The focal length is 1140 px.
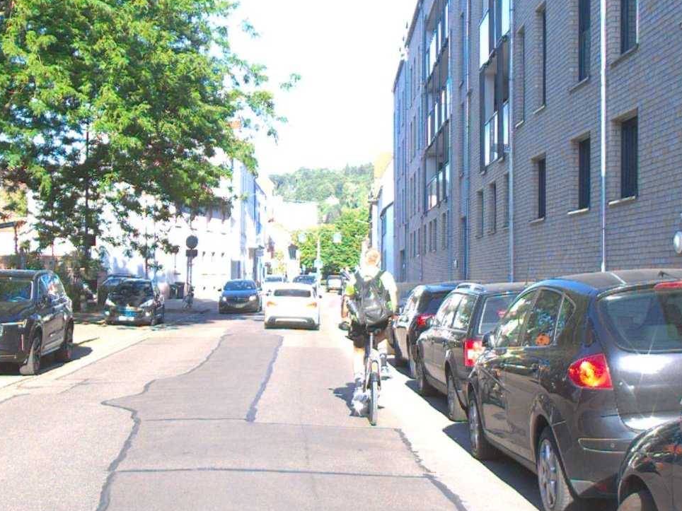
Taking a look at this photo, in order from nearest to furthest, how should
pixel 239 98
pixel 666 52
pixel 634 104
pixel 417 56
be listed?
pixel 666 52
pixel 634 104
pixel 239 98
pixel 417 56

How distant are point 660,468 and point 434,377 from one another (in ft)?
30.3

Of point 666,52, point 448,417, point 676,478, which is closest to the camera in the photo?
point 676,478

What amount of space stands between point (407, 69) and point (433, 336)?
51805 millimetres

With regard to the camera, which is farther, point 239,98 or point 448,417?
point 239,98

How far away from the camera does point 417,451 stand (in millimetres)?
10563

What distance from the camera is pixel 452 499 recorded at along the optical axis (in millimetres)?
8082

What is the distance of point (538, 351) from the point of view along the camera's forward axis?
832 cm

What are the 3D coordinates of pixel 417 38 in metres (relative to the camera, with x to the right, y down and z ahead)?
(3.83, -10.38, 57.80)

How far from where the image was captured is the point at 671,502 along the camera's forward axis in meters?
5.48

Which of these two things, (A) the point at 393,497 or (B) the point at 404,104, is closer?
(A) the point at 393,497

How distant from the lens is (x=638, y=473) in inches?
233

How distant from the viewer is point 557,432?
766 centimetres

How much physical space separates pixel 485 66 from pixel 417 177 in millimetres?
26337

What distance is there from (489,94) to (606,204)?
15.0 metres

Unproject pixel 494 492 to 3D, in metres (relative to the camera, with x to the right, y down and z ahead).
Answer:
(1.14, 1.69, 8.59)

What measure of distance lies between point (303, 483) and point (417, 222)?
49.4 metres

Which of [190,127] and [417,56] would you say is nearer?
[190,127]

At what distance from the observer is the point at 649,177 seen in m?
16.7

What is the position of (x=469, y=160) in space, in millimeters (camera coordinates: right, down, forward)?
(3926, -2775, 35470)

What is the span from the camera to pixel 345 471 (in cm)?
924

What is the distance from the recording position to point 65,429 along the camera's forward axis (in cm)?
1181

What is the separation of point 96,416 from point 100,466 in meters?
3.65
